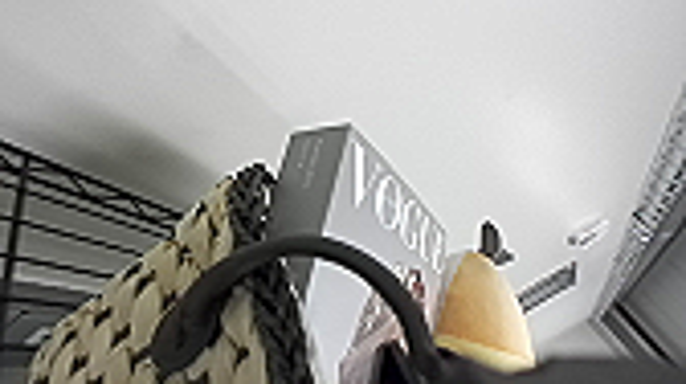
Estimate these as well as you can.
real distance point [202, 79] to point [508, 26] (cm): 40.3
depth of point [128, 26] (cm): 32.8
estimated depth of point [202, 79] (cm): 38.9
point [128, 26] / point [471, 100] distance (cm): 46.4
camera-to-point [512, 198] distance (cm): 85.8
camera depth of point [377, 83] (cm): 48.3
